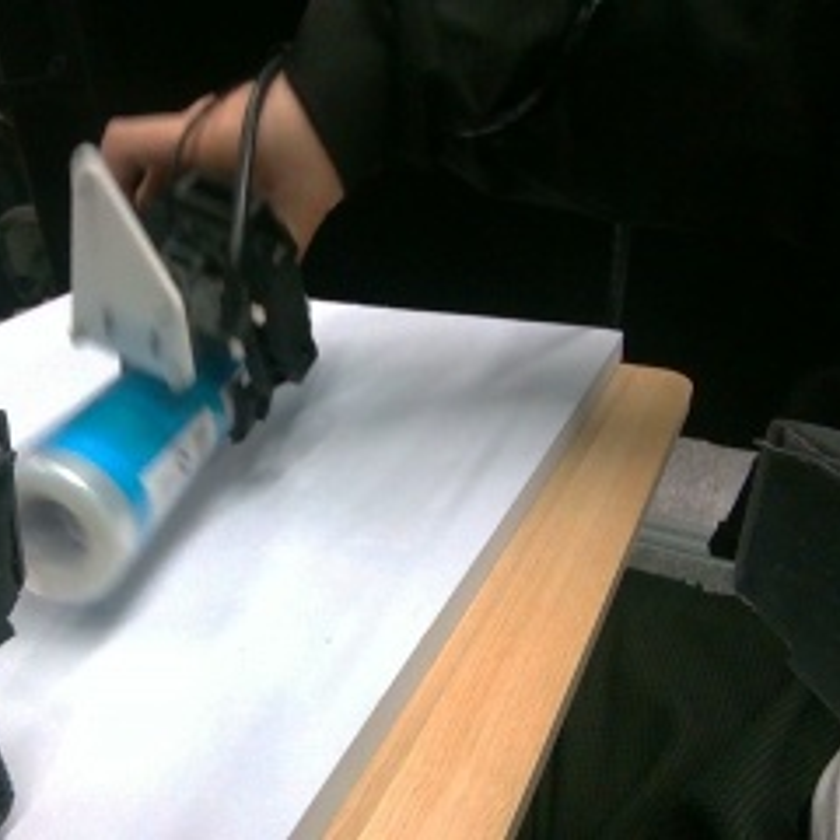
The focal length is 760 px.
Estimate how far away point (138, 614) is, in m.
0.32
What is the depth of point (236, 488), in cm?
39.8
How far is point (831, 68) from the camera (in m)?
0.29
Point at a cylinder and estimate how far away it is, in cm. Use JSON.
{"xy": [103, 474], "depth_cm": 28.0}
